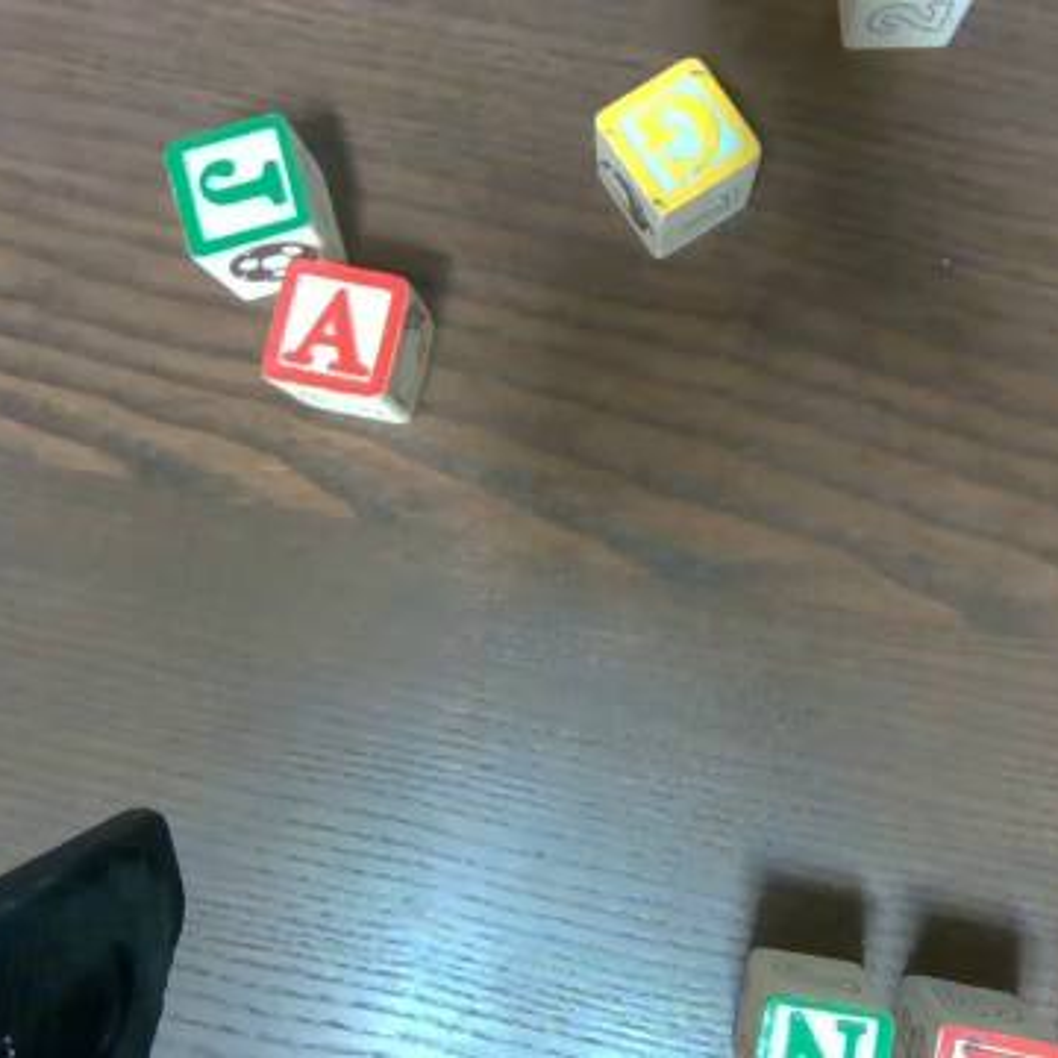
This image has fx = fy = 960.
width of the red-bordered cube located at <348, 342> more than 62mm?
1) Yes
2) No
2) No
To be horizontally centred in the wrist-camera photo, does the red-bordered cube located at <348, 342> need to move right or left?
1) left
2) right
2) right
